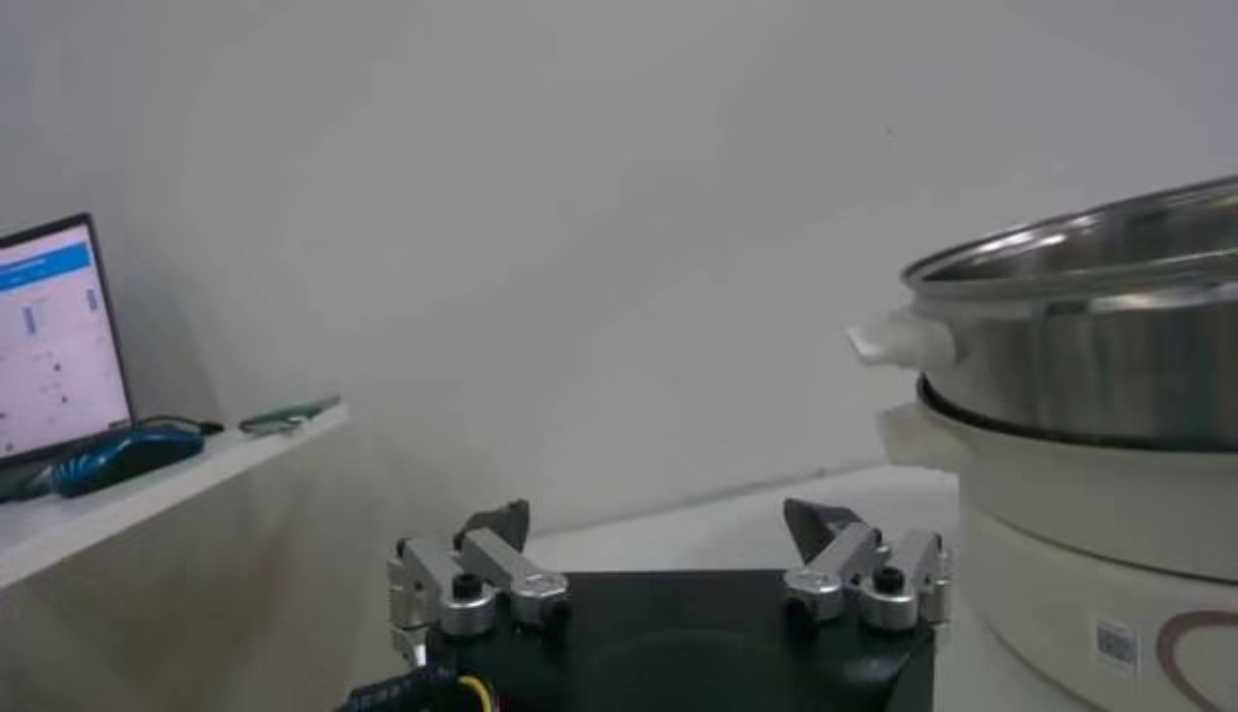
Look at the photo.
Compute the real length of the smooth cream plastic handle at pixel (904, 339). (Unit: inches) 2.1 inches.
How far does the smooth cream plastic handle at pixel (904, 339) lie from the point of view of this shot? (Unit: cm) 33.4 centimetres.
